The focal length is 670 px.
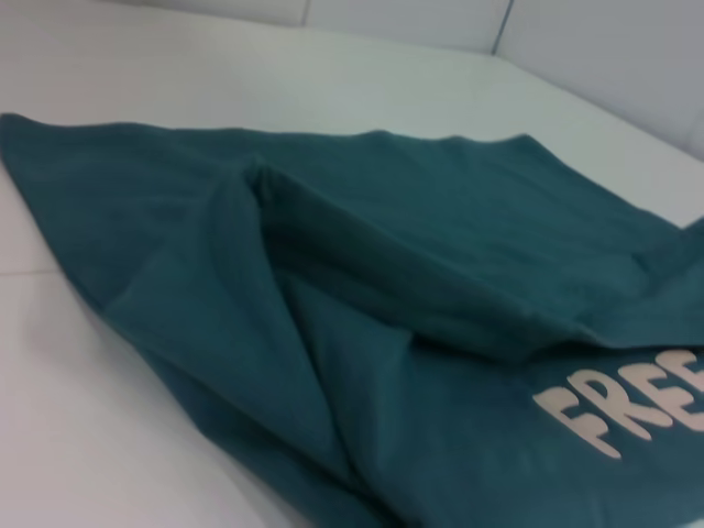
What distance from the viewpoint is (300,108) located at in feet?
2.117

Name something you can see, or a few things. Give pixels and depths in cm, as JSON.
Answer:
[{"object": "shirt", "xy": [363, 331], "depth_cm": 30.5}, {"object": "lettering", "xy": [628, 411], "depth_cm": 34.6}]

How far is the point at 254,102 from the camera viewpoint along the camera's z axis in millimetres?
622

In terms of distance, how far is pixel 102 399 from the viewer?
0.266m

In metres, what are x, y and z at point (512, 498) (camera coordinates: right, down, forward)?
(0.067, 0.092, 0.269)

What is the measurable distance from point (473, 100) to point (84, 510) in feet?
2.436

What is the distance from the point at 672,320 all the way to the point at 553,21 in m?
0.765

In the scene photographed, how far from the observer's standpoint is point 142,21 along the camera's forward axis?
756 mm

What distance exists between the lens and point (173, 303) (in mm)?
278

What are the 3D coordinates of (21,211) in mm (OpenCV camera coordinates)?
(-175, -31, 366)

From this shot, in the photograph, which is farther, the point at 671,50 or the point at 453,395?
the point at 671,50

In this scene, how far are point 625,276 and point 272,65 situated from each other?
44.7cm

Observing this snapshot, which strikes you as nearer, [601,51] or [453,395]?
[453,395]

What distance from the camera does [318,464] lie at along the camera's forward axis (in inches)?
9.92

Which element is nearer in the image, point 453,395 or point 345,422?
point 345,422

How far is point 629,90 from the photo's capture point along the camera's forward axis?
984mm

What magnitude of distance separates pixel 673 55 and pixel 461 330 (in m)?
0.783

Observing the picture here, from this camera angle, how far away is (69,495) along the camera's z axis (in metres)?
0.226
